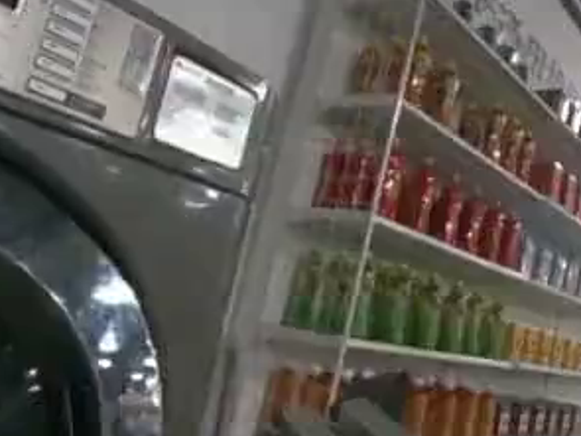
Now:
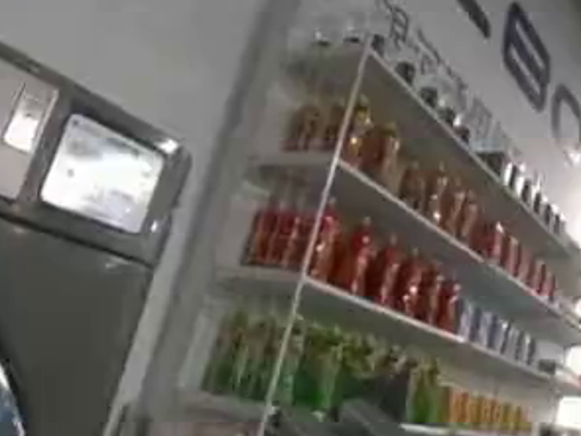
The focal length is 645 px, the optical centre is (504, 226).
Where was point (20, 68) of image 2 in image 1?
[129, 13]
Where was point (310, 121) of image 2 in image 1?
[372, 62]
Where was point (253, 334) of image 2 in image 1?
[327, 271]
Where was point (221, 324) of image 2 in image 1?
[297, 262]
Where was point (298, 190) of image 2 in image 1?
[364, 131]
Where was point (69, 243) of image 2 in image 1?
[181, 179]
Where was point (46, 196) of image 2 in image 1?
[158, 134]
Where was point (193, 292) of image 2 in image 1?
[270, 233]
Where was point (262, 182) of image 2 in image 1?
[330, 124]
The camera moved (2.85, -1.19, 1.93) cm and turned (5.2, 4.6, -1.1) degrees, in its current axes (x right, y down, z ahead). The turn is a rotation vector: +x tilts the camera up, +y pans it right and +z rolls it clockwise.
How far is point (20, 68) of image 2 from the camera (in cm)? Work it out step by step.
Same point in image 1: (129, 13)
Lens distortion: too large to triangulate
Estimated depth ≈ 49.4 cm
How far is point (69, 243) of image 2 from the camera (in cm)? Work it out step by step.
Same point in image 1: (181, 179)
Lens distortion: too large to triangulate
Estimated depth ≈ 53.4 cm
